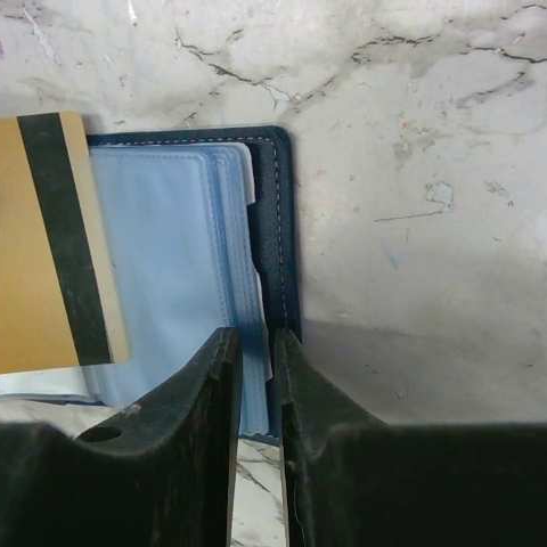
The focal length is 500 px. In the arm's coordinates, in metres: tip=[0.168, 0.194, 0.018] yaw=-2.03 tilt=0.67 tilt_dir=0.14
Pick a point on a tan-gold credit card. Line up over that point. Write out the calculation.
Tan-gold credit card: at (24, 250)
Going straight down, the gripper lands at: (257, 338)
Error right in the image ≈ -0.075 m
Error up in the image ≈ 0.023 m
Image right, in the arm's axes = (cos(yaw), sin(yaw)) = (cos(-2.03), sin(-2.03)) = (-0.443, -0.896)
Image up, in the arm's axes = (-sin(yaw), cos(yaw)) = (0.896, -0.443)
Move = error right × image right + error up × image up = -0.075 × (-0.443, -0.896) + 0.023 × (0.896, -0.443) = (0.054, 0.057) m
Target = tip + move = (0.168, 0.194) + (0.054, 0.057) = (0.222, 0.251) m
Distance to move = √(0.054² + 0.057²) = 0.079 m
Lined up to begin with (within 0.02 m)? 0.079 ≥ 0.02, so no
